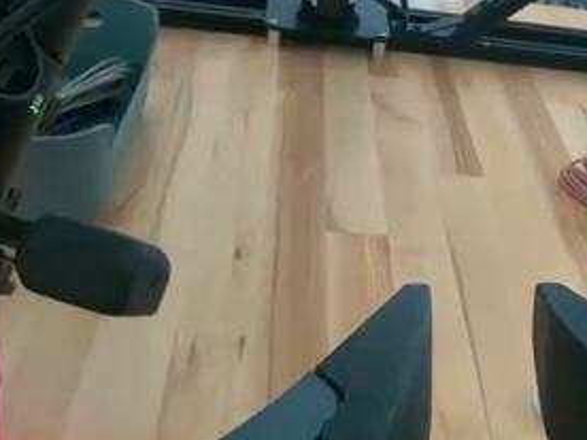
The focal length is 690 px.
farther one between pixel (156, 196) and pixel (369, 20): pixel (369, 20)
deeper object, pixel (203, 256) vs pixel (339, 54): pixel (339, 54)
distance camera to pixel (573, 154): 59.0 cm
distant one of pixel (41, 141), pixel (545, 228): pixel (545, 228)
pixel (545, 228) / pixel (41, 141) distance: 34.6 cm
